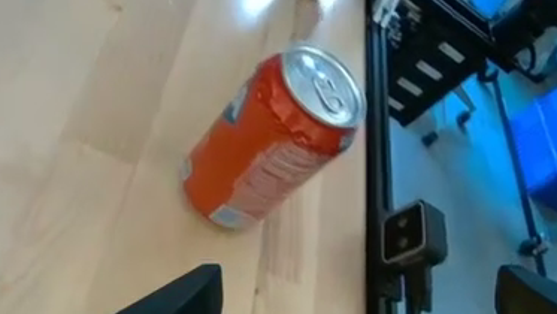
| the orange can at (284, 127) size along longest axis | 13 cm |
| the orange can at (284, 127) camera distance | 24 cm |
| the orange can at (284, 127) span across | 6 cm |
